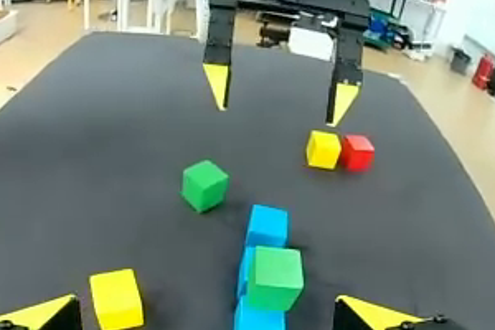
Query: For a 8 centimeters opening, is the green cube located at (203, 190) narrow enough? Return a boolean.
Result: True
Query: Tell me which of the green cube located at (203, 190) and the end yellow cube located at (325, 149) is more distant from the lens.
Result: The end yellow cube.
Query: From the end yellow cube located at (325, 149), how far is the green cube located at (203, 190)?
Result: 15.9 centimeters.
